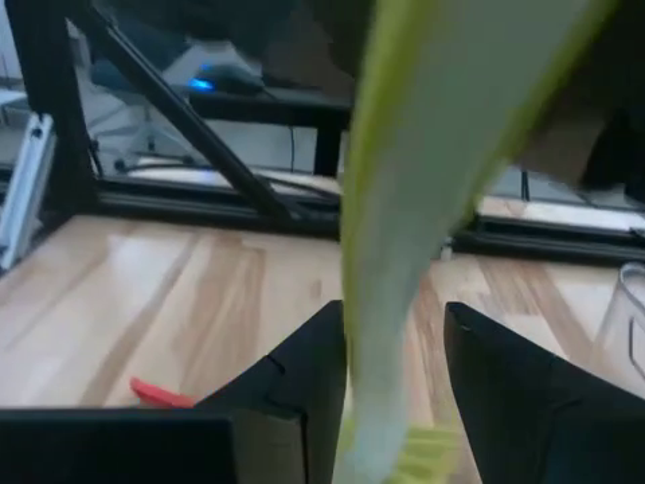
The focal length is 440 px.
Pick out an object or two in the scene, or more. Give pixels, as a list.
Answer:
- handle [382, 338]

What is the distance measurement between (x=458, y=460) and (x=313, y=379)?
262mm

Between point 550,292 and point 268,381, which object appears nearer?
point 268,381

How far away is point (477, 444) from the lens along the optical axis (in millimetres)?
83

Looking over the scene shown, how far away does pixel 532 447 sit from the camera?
6.2 cm

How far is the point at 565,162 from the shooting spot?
135mm

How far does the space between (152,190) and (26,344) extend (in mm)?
244

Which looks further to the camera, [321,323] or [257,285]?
[257,285]

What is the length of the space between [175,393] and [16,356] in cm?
13.6

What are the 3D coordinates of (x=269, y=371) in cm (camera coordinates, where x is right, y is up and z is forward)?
(-0.8, -2.0, 6.9)

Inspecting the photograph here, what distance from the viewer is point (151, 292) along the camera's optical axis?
43.1 centimetres

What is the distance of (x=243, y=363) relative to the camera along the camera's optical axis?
13.88 inches

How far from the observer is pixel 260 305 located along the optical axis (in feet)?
1.378

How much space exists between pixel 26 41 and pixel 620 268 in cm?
68.8

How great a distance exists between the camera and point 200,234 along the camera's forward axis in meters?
0.530

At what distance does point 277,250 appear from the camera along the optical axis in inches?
20.03

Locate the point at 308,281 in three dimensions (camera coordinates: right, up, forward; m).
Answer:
(-0.014, -0.041, 0.458)
